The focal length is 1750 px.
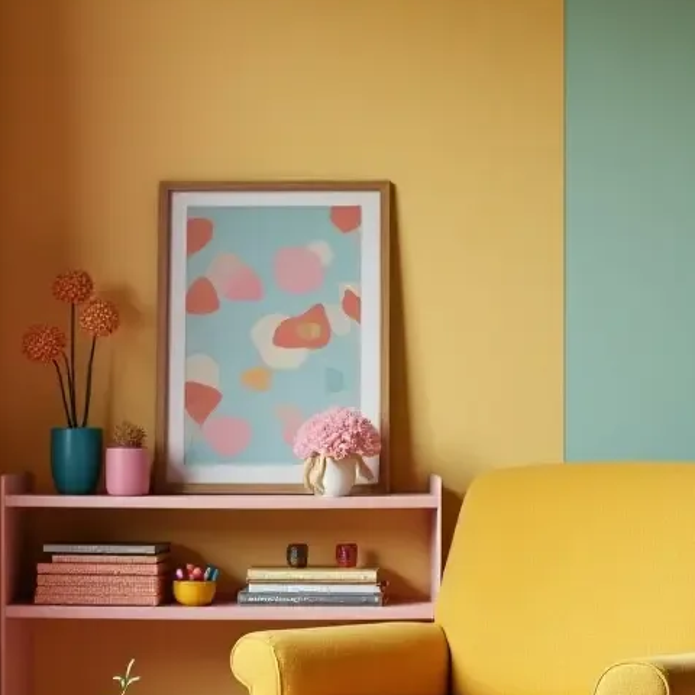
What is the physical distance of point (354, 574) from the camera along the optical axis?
3774mm

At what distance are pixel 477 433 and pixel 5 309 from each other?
1120mm

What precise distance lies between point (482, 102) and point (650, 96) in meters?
0.38

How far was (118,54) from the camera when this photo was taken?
13.4 ft

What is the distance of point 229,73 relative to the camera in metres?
4.06

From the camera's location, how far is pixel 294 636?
3.32m

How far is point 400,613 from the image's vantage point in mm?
3739

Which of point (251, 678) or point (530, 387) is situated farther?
point (530, 387)

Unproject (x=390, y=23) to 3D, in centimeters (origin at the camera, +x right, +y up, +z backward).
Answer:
(10, 74, -404)

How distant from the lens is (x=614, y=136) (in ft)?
13.1

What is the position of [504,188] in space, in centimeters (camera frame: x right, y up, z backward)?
(36, 36, -400)

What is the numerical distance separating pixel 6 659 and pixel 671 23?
2.04 metres

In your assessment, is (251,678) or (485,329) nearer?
(251,678)

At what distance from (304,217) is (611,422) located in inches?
32.9

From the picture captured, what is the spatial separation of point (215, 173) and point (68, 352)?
1.74ft

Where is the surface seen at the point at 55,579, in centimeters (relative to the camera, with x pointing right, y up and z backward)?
(-63, -50, -379)

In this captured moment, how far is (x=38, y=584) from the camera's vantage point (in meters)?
3.80

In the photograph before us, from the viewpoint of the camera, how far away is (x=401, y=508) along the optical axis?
400cm

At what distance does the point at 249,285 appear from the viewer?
3996mm

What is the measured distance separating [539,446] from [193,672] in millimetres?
944

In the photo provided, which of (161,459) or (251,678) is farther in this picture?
(161,459)
